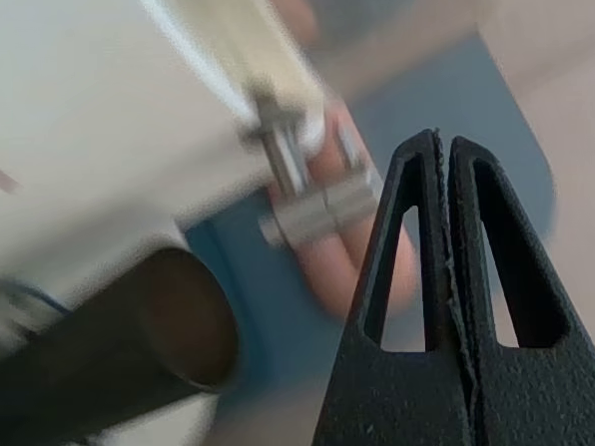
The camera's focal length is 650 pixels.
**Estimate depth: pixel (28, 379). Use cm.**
Approx. 35 cm.

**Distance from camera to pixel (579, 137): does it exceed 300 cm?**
No.

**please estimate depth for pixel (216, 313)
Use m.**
Approx. 0.36 m.

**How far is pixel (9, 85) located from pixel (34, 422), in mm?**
Approx. 172 mm.

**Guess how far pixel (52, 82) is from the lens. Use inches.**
Approx. 11 in.

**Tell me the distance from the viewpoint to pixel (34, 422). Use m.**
Approx. 0.35 m.

